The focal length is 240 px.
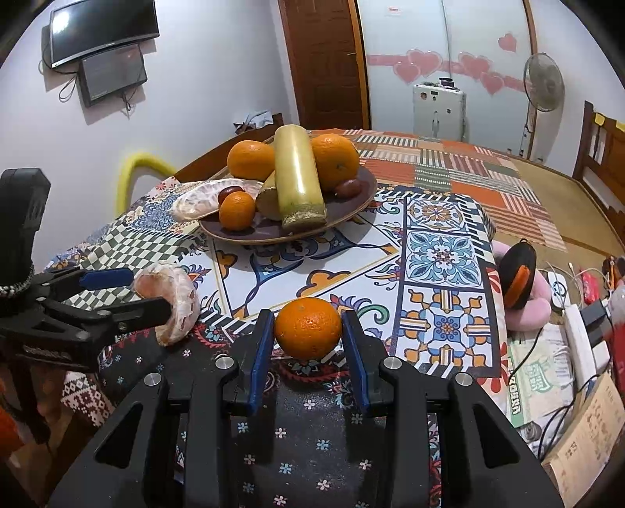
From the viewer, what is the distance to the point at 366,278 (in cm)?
17.5

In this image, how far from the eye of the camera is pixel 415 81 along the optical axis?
1384 millimetres

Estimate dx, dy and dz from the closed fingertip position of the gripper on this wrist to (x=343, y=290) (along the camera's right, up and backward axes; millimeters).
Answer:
(26, 15, -41)

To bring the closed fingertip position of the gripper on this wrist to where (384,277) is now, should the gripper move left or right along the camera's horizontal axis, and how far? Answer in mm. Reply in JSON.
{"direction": "right", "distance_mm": 57}

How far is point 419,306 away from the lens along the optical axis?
148mm

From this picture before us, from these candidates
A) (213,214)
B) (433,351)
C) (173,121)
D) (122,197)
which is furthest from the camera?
(173,121)

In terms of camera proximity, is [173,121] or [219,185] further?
[173,121]

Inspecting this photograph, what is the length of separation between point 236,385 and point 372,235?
17.6 centimetres

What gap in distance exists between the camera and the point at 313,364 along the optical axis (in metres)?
0.131

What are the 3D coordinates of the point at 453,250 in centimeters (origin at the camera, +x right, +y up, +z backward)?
(12.7, 0.8, -18.0)

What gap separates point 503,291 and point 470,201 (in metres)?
0.142

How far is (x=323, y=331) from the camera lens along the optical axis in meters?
0.106

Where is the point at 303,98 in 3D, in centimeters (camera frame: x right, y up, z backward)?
(-2.5, 186.1, -235.7)

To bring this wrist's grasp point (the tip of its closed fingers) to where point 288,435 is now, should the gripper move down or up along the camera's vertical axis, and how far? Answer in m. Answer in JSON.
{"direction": "down", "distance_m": 0.053}

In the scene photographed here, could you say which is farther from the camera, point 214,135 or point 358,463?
point 214,135

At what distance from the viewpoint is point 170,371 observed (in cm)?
13.1

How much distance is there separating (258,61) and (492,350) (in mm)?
2663

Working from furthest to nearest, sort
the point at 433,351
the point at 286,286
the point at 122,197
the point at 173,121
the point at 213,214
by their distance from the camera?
the point at 173,121
the point at 122,197
the point at 213,214
the point at 286,286
the point at 433,351

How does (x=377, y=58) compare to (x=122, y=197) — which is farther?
(x=377, y=58)

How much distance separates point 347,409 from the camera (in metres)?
0.108

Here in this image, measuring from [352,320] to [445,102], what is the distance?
5.612ft

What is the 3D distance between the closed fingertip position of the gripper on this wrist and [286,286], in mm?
54

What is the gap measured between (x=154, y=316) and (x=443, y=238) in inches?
9.25

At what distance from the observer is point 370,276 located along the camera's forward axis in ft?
0.574

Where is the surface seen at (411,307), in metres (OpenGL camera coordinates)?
(0.070, -0.032, -0.148)

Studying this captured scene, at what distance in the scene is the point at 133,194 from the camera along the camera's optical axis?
3.576 feet

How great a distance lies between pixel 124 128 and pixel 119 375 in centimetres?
142.5
